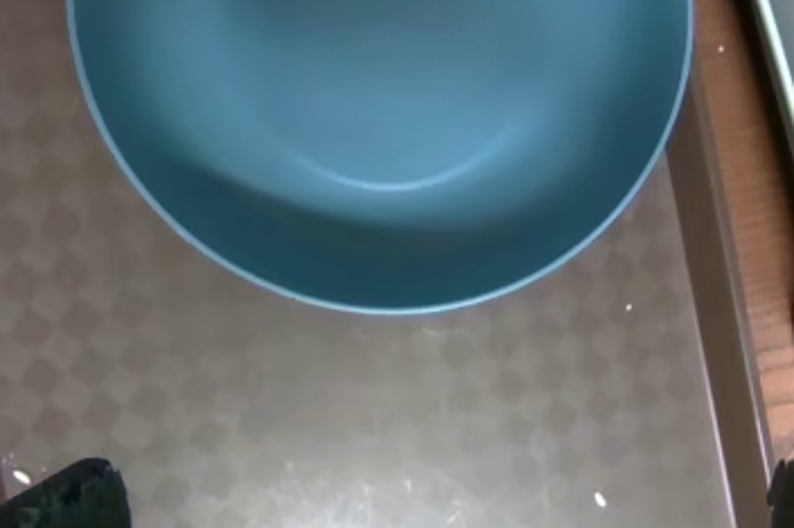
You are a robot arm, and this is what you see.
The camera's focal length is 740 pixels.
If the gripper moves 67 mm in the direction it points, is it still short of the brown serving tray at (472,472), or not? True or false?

true

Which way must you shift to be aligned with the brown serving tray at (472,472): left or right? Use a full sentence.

Horizontally, the brown serving tray at (472,472) is offset from the gripper to the right.

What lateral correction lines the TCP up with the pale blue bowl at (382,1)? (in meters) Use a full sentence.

Lining my fingers up with the pale blue bowl at (382,1) takes a sideways move of 0.024 m left.

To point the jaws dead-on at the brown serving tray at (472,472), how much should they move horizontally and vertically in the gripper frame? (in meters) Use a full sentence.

The alignment correction needed for the brown serving tray at (472,472) in the gripper frame is 0.011 m right and 0.138 m down.

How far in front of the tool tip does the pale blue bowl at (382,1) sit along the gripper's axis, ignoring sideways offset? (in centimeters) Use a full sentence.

The remaining forward travel before the fingers are even with the pale blue bowl at (382,1) is 22.3 cm.

